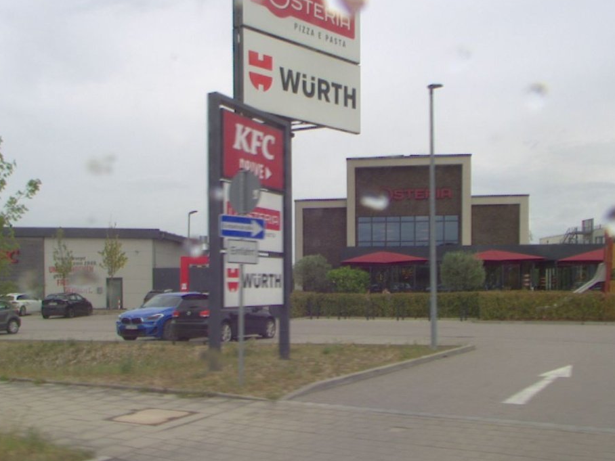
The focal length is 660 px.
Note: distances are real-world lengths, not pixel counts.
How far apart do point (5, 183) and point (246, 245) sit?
34.9 feet

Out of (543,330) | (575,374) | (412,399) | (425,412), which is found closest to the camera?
(425,412)

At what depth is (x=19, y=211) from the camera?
17.4 meters

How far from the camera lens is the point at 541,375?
1074cm

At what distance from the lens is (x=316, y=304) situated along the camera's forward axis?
32673mm

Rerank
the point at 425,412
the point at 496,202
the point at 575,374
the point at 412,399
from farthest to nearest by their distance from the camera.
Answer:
the point at 496,202 → the point at 575,374 → the point at 412,399 → the point at 425,412

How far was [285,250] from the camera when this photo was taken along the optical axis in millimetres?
12834

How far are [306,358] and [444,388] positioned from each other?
13.9ft

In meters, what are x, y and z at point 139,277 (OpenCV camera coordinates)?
(-12.58, 3.37, 48.99)

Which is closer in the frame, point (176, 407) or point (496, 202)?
point (176, 407)

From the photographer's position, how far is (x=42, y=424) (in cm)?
699

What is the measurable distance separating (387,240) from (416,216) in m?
2.45

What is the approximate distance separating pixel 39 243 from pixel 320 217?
21920 mm

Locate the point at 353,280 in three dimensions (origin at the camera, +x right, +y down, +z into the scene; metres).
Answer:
(2.25, 2.38, 32.93)

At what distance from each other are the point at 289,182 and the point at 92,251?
131 feet

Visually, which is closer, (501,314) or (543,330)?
(543,330)

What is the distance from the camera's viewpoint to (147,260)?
1929 inches

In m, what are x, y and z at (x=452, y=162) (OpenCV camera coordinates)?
(9.22, -4.13, 44.17)

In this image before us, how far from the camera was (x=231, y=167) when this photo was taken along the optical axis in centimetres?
1127

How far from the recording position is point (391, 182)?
44923mm

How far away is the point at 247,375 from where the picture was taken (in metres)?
9.81

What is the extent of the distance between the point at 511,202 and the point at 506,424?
127 feet
